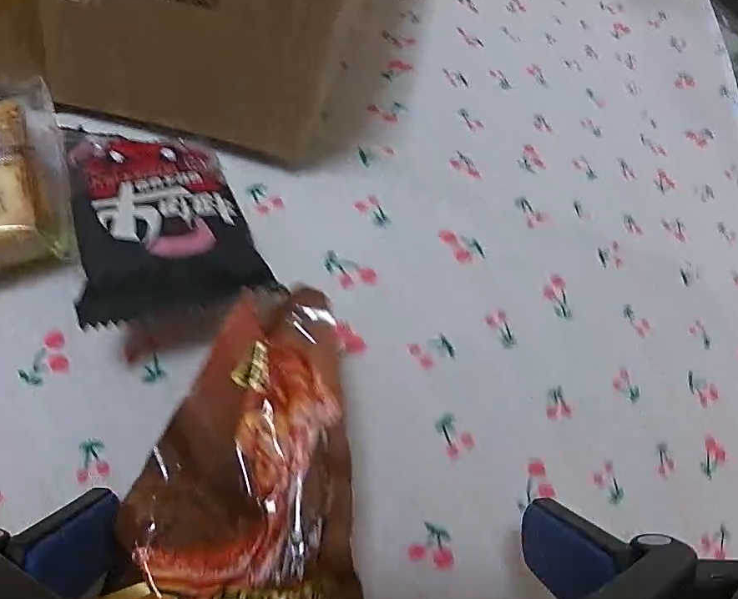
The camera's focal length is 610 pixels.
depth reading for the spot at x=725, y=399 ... 22.6 centimeters.
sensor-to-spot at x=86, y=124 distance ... 20.7 centimeters.
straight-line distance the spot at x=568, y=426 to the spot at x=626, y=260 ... 9.1 centimeters.
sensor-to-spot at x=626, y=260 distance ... 25.0 centimeters.
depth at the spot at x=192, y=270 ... 15.9 centimeters.
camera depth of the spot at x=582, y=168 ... 27.6 centimeters.
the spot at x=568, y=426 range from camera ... 19.6 centimeters.
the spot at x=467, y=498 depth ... 17.2 centimeters.
